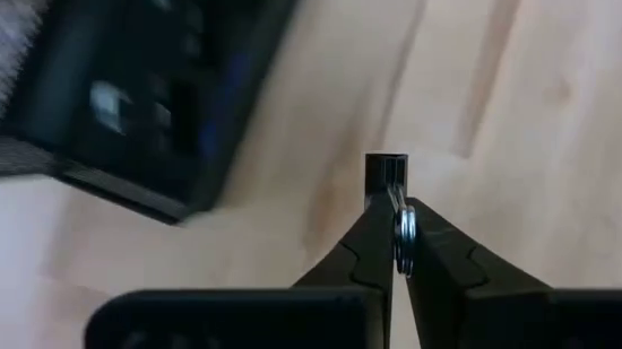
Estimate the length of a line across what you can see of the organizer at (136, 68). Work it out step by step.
Real span ≈ 10.9 cm
Edges: (43, 14), (255, 99)
Apparent span = √((255 - 43)² + (99 - 14)²) = 228 px
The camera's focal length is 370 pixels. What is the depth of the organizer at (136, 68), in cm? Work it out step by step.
Distance from the camera = focal length × real span / apparent span = 370 × 10.9 / 228 = 17.7 cm
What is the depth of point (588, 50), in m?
0.18
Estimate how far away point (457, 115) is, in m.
0.18
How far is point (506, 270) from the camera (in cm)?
6.3
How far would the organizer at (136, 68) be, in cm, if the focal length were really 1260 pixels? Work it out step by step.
Distance from the camera = focal length × real span / apparent span = 1260 × 10.9 / 228 = 60.2 cm
